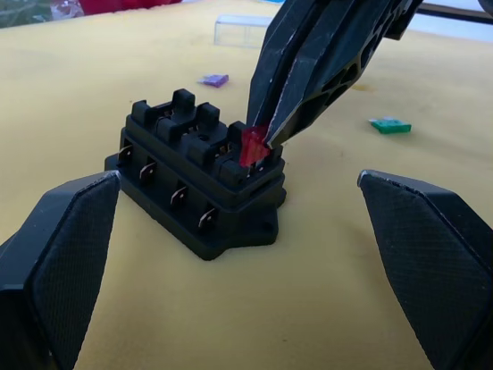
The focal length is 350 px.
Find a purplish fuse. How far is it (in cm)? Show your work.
Location: (213, 80)
Edge pixels: (199, 81), (228, 81)
Span in the image = 228 - 199 = 29 px
Actual span ~ 2.2 cm
Distance = focal length * actual span / span in the image = 350 * 2.2 / 29 = 26.6 cm
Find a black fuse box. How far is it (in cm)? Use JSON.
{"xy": [189, 200], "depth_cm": 13.9}
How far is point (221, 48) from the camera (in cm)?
36.2
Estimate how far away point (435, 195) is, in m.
0.076
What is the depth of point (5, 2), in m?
0.418
